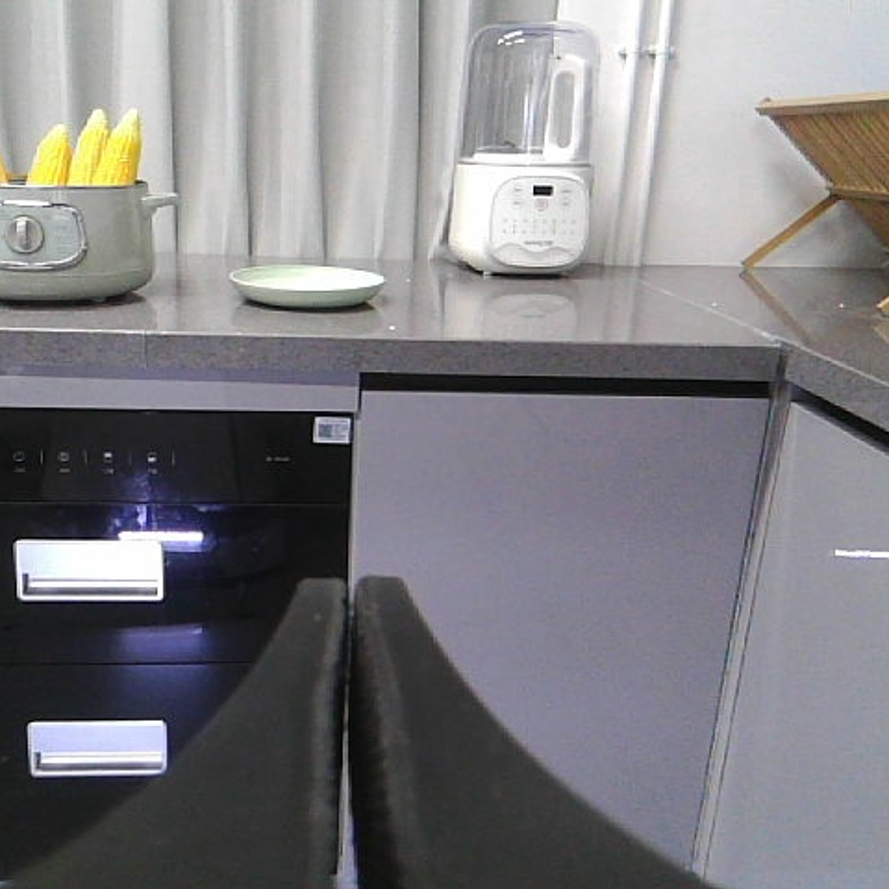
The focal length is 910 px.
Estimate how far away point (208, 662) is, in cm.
109.2
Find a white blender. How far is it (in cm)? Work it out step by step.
Location: (521, 154)
Edge pixels: (459, 143), (587, 151)
Apparent size = sqrt((587 - 459)^2 + (151 - 143)^2) = 128 px
Actual size: about 21.2 cm
Distance from the camera = focal length * actual size / apparent size = 910 * 21.2 / 128 = 150.7 cm
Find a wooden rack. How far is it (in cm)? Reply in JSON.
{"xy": [863, 169], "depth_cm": 135.2}
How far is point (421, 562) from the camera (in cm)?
106.4
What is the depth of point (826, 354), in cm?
94.5
